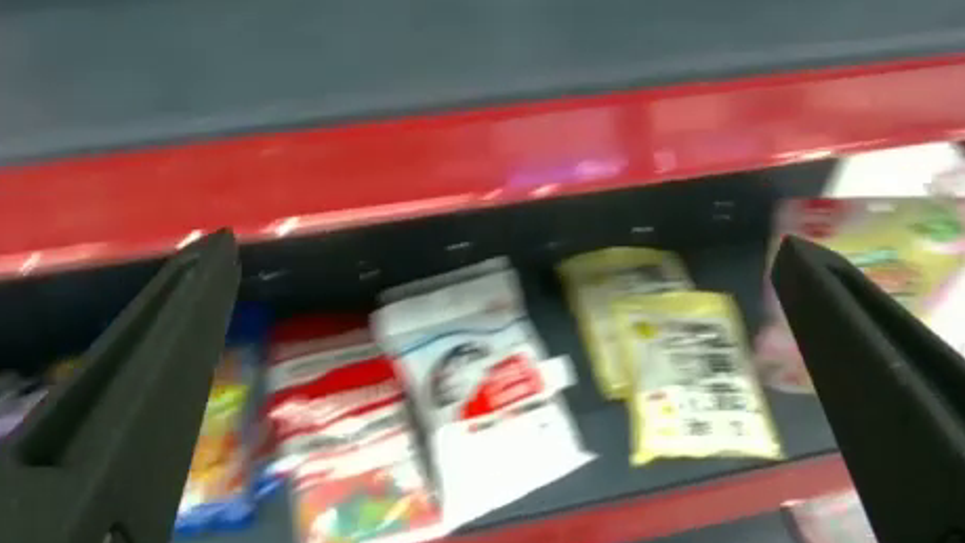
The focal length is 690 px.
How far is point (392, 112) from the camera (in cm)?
28.0
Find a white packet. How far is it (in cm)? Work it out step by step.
Position in the image: (453, 329)
Endpoints: (444, 274), (526, 492)
Size in the image = sqrt((526 - 444)^2 + (492 - 274)^2) = 233 px
Physical size ≈ 23.5 cm
Depth = focal length * physical size / size in the image = 690 * 23.5 / 233 = 69.6 cm
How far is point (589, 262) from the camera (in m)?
0.779
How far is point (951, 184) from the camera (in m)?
0.677
